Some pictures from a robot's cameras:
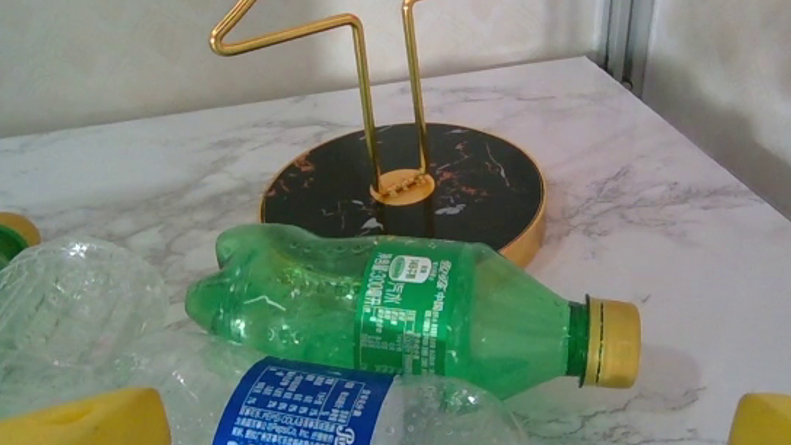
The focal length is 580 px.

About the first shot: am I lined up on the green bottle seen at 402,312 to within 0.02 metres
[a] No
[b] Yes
[a]
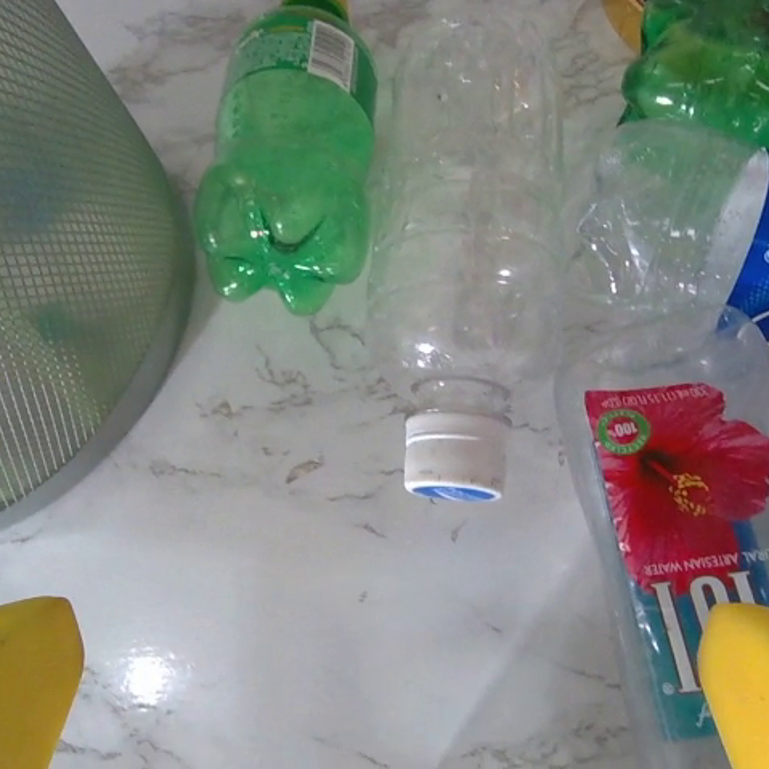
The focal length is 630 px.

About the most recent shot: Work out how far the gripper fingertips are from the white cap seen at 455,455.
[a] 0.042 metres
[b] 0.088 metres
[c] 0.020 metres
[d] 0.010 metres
[b]
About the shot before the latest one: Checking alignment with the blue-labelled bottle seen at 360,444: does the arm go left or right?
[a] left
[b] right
[a]
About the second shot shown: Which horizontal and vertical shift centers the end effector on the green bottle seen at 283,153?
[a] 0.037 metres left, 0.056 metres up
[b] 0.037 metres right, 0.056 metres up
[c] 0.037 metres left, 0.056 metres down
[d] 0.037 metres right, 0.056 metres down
[a]
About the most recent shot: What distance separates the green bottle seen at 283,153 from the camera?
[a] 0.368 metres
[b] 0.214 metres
[b]
